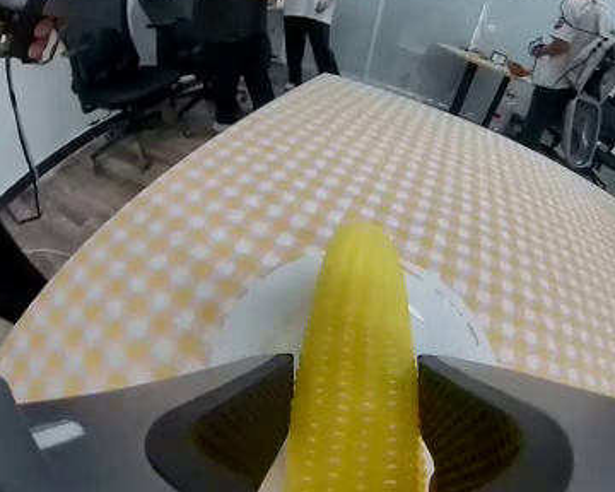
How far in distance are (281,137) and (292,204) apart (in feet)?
0.35

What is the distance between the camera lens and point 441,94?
2354 millimetres

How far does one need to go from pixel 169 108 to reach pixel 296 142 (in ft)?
7.04

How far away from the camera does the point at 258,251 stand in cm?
17.2

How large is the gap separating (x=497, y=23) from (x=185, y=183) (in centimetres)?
314.7

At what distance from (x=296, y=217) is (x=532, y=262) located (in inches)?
8.49

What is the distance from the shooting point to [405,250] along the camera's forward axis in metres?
0.18

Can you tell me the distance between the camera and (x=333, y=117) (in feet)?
1.02

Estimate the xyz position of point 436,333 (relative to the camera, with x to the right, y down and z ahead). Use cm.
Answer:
(7.3, 5.3, 13.5)

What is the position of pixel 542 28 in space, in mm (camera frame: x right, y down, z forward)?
(2179, -2113, 1345)

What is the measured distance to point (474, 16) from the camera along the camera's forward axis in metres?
1.64

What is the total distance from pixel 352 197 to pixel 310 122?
0.460 ft

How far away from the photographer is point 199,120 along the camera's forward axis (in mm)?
1747

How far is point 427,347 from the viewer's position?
0.13m

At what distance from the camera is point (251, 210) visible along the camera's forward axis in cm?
19.5

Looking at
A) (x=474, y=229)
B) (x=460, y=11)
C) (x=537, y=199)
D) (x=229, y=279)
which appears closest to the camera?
(x=229, y=279)

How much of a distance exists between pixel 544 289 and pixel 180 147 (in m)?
1.82

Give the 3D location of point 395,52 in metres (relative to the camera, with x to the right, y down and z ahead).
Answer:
(0.898, -2.139, 2.281)

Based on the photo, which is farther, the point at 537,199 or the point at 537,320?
the point at 537,199

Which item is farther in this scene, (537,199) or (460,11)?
(460,11)

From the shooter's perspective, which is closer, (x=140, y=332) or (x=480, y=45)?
(x=140, y=332)

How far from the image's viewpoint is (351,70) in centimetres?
267.0

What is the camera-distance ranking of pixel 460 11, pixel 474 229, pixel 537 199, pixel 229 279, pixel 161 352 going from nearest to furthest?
pixel 161 352 < pixel 229 279 < pixel 474 229 < pixel 537 199 < pixel 460 11
